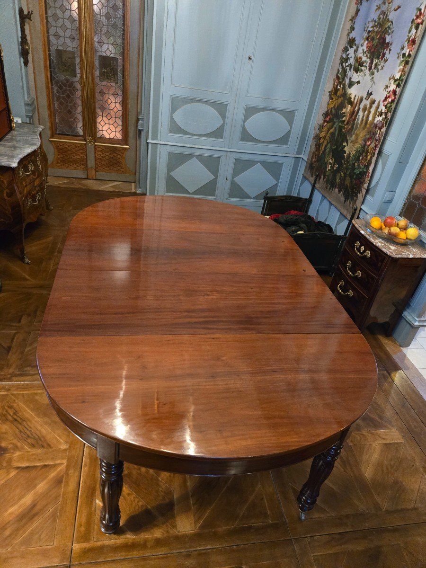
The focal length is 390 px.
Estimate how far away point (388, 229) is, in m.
2.732
